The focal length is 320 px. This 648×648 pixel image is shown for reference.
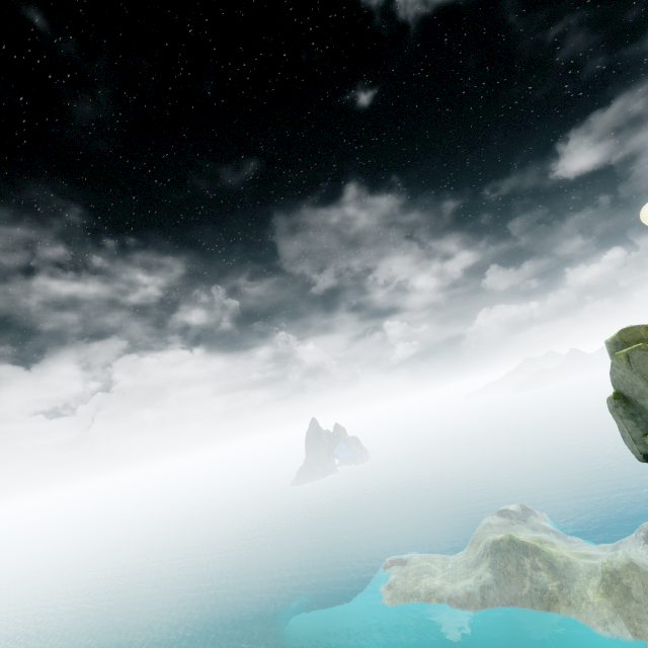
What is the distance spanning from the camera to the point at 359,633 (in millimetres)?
51531

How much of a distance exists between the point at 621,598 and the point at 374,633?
33.5 m

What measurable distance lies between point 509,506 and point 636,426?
6622 centimetres

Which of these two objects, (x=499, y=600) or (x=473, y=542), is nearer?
(x=499, y=600)

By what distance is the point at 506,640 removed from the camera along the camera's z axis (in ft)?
141

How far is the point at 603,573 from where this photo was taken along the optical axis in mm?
41844

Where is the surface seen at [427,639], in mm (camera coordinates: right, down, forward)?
(14915, 45326, 46562)

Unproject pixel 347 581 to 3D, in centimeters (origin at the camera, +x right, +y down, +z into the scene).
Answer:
(578, 6258, 7869)

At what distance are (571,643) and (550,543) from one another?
19510 mm

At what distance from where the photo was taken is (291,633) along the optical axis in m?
57.8

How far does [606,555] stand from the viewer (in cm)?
4828

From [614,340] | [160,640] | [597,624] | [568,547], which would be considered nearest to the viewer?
[614,340]

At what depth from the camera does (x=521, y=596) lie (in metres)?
45.7

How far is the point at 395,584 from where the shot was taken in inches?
2242

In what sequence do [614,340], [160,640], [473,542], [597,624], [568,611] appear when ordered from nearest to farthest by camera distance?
[614,340] → [597,624] → [568,611] → [473,542] → [160,640]

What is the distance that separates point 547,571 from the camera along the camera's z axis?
46.2m

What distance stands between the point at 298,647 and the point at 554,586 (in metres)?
42.2

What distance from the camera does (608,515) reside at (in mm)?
79500

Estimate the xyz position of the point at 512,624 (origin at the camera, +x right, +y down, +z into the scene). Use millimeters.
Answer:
(25680, 40827, 44062)

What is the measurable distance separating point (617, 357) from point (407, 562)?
65.6 metres

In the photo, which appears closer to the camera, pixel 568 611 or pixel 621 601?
pixel 621 601

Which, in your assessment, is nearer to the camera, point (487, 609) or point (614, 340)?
point (614, 340)

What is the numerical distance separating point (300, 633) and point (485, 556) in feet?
114
